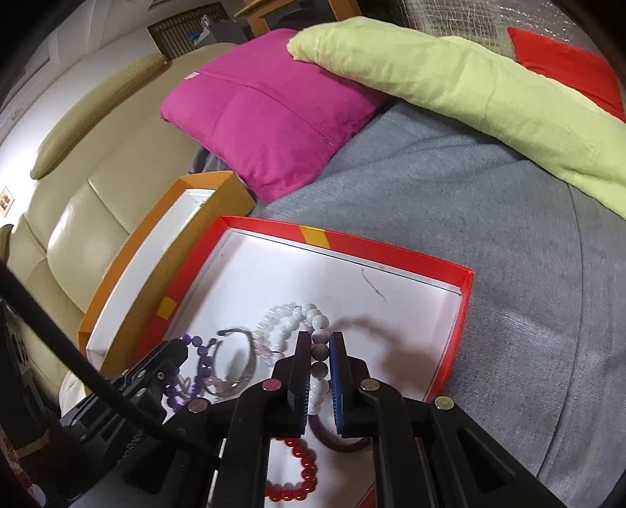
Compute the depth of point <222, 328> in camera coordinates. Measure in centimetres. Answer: 21 centimetres
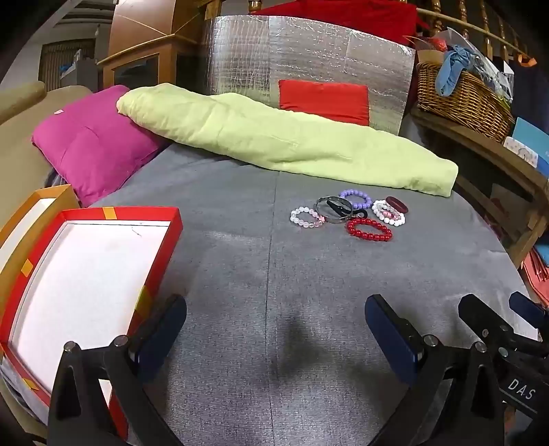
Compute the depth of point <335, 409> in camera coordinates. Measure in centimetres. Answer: 12 centimetres
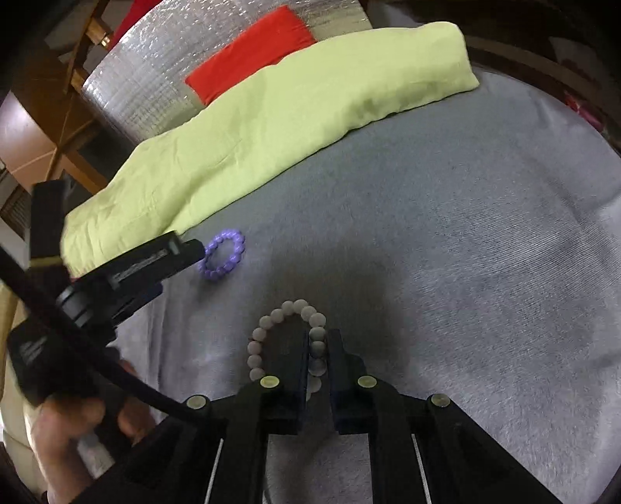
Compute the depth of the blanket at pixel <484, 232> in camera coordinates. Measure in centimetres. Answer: 12 centimetres
